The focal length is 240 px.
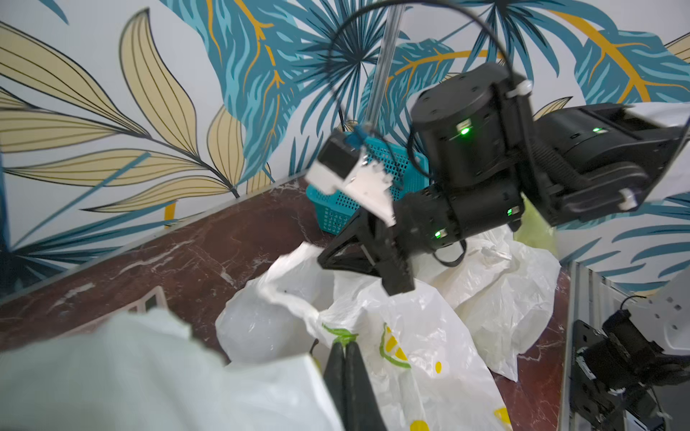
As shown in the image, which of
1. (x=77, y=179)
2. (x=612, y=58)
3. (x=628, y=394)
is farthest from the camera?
(x=612, y=58)

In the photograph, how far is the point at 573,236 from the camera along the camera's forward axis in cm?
65.6

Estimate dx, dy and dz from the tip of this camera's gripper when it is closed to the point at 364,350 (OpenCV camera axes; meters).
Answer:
(0.017, 0.055, 0.106)

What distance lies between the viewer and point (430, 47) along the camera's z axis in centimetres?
70.0

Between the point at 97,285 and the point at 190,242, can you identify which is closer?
the point at 97,285

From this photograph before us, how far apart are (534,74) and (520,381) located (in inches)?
24.57

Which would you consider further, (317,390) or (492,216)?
(492,216)

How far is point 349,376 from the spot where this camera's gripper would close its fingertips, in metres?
0.022

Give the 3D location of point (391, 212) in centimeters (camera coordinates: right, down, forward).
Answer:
(4.4, -0.2, 22.8)

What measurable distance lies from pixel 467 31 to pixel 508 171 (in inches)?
24.82

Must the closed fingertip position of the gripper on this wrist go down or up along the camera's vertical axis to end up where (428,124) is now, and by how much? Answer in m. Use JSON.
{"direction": "up", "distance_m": 0.111}

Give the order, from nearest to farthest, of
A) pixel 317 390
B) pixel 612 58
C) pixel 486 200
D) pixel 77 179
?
pixel 317 390 < pixel 486 200 < pixel 77 179 < pixel 612 58

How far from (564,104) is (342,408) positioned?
77.3 cm

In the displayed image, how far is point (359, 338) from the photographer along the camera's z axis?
0.204m

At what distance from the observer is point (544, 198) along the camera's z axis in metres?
0.186

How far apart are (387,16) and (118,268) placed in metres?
0.880

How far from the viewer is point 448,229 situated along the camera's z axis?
21.6 centimetres

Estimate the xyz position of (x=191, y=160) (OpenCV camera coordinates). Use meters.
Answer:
(-0.312, -0.103, 0.491)

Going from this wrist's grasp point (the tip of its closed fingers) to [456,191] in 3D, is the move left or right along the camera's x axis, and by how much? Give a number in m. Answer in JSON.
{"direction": "right", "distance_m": 0.096}

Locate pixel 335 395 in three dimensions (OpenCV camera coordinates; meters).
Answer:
(-0.002, 0.047, 0.067)

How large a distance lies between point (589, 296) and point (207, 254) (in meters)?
0.878

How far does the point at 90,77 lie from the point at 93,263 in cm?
29.6

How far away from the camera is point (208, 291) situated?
0.421m

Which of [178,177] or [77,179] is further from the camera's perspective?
[178,177]

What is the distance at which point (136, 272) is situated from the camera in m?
0.420

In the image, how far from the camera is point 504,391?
396mm

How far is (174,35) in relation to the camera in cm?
37.8
